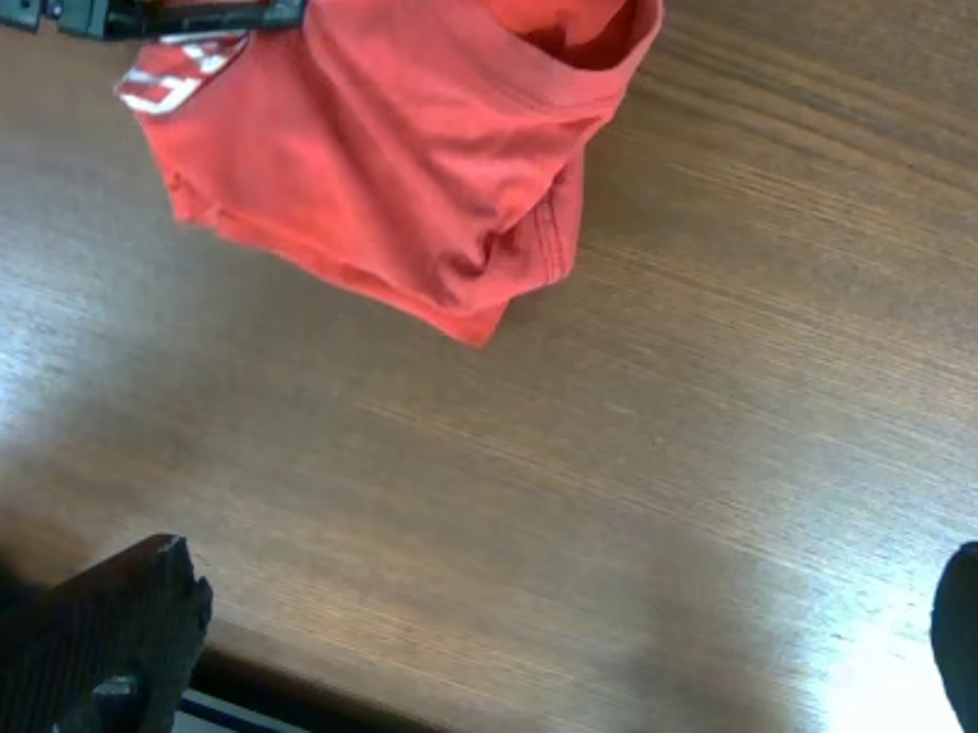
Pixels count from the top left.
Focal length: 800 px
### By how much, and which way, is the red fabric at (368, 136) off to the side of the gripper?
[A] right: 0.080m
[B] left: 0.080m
[B] left: 0.080m

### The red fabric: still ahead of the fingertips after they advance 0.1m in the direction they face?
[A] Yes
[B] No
[A] Yes

